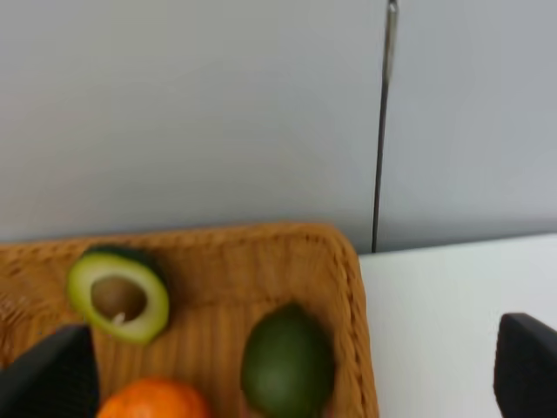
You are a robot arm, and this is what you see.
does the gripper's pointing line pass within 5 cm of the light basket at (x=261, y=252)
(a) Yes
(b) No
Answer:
(b)
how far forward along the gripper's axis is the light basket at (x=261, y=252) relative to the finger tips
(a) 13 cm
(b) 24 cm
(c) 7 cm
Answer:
(b)
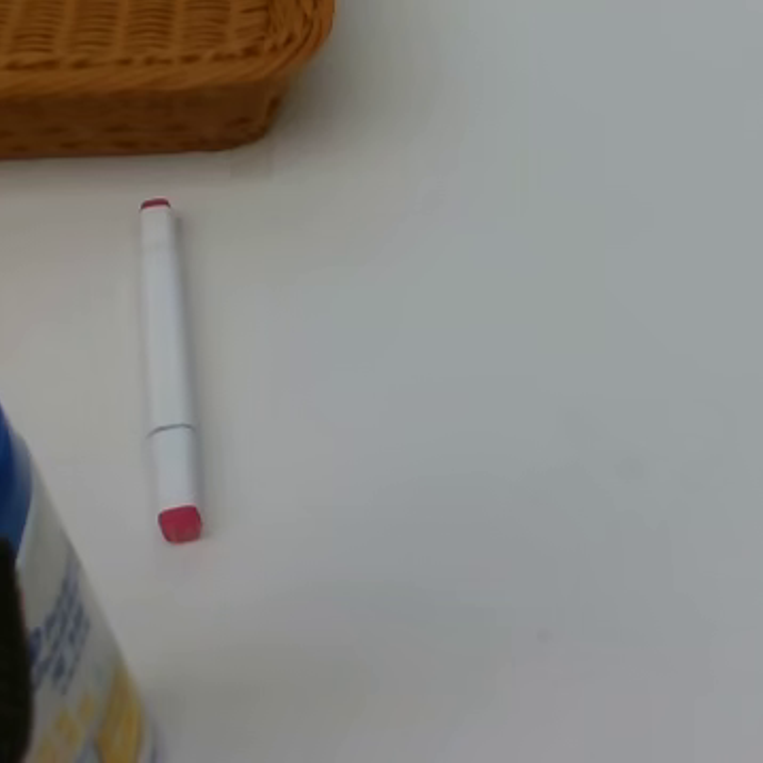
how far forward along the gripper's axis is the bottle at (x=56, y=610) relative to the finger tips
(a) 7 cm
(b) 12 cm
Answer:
(b)
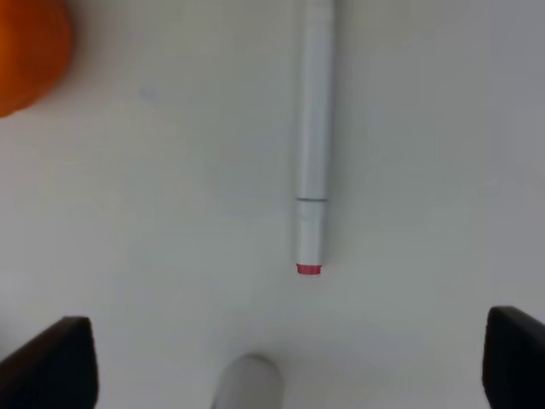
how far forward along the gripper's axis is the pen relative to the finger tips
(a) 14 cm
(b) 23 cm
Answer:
(a)
